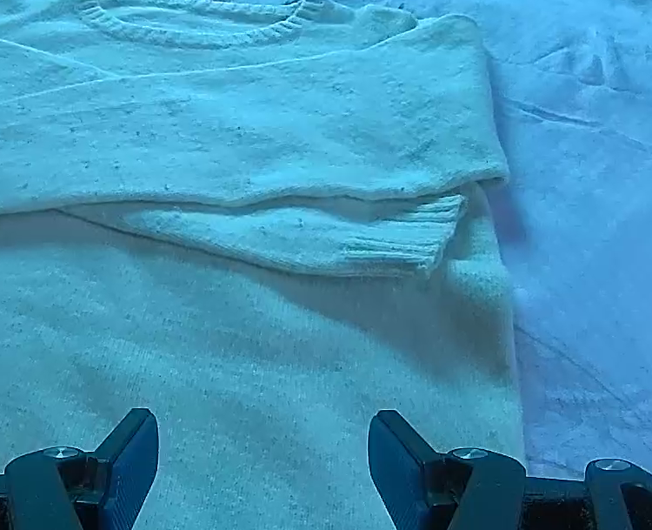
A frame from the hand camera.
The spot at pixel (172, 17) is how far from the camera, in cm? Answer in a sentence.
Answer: The camera depth at the spot at pixel (172, 17) is 42.2 centimeters.
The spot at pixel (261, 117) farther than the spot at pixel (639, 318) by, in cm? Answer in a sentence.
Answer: The spot at pixel (261, 117) is farther from the camera than the spot at pixel (639, 318) by 7.1 centimeters.
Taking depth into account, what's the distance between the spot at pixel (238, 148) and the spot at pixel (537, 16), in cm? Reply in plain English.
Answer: Straight-line distance, the spot at pixel (238, 148) to the spot at pixel (537, 16): 28.4 centimeters.
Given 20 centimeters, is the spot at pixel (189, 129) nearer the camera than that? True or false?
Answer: False.
